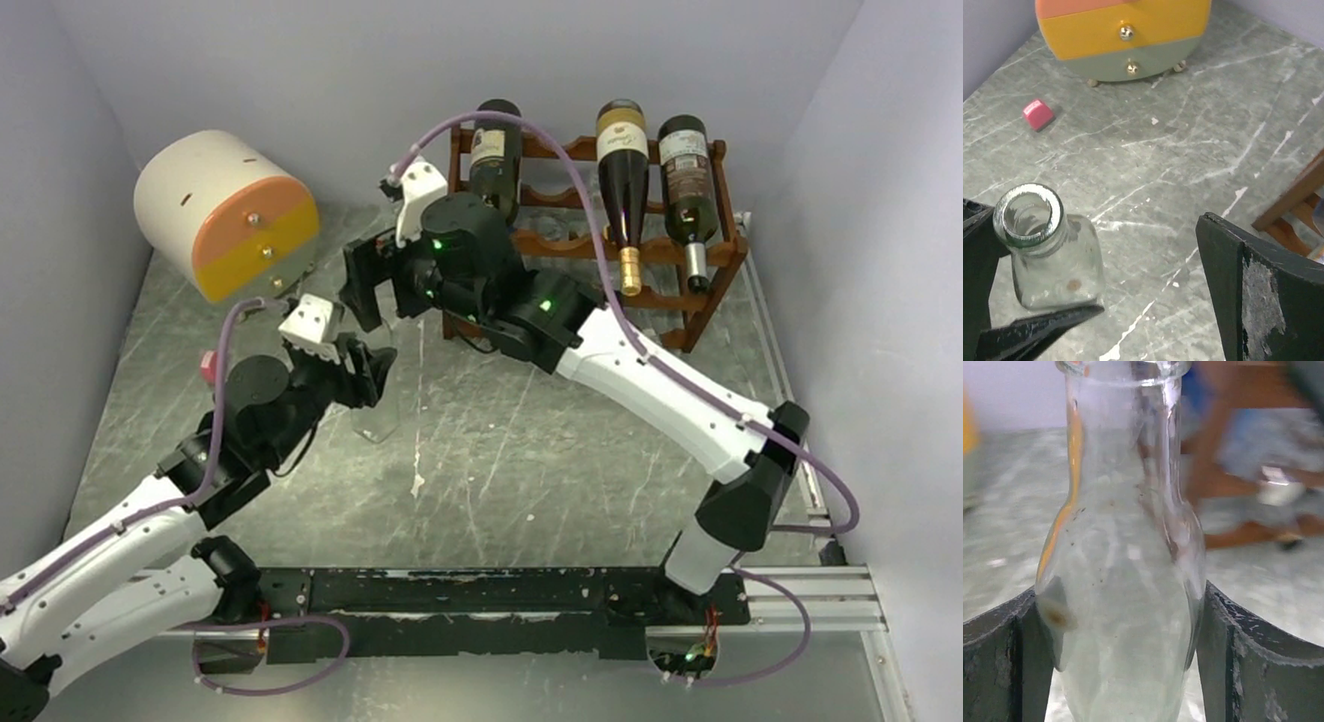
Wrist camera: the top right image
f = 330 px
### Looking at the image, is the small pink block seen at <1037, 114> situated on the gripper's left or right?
left

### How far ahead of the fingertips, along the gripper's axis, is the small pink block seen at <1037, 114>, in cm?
35.0 centimetres

